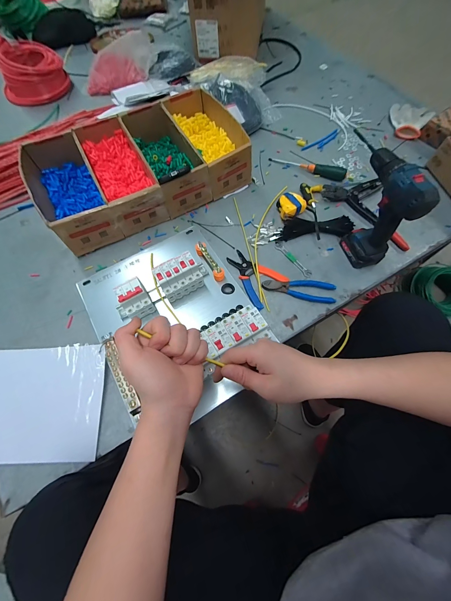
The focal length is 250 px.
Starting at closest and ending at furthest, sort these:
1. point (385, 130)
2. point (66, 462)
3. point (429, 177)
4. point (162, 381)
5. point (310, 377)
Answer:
point (162, 381) < point (310, 377) < point (66, 462) < point (429, 177) < point (385, 130)

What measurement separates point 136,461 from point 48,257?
590mm

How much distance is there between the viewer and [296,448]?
826mm

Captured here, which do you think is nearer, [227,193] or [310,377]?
[310,377]

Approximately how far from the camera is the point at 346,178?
741mm

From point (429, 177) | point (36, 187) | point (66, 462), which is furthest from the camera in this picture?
point (429, 177)

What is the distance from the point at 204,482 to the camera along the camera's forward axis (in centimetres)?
77.8

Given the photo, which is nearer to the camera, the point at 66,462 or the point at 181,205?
the point at 66,462

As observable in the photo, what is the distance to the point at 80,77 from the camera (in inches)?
39.72

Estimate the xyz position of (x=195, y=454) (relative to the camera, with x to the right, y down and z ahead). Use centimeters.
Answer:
(-9.8, 50.0, 80.7)

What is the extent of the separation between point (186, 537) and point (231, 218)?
669 millimetres

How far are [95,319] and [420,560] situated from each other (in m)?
0.647

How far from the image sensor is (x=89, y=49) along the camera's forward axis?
3.695ft

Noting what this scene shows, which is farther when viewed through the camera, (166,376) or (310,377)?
(310,377)

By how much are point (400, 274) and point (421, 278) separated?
0.244ft

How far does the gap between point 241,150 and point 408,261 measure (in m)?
0.502

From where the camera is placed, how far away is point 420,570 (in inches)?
11.91

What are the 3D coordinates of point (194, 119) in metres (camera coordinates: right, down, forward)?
(-0.097, -0.563, 0.772)

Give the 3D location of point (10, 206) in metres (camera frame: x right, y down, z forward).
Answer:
(-0.629, -0.275, 0.727)

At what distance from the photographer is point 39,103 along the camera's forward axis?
0.971m

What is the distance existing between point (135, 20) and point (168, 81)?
24.87 inches

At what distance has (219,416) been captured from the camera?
0.866m

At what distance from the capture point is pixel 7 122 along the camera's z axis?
3.005 feet
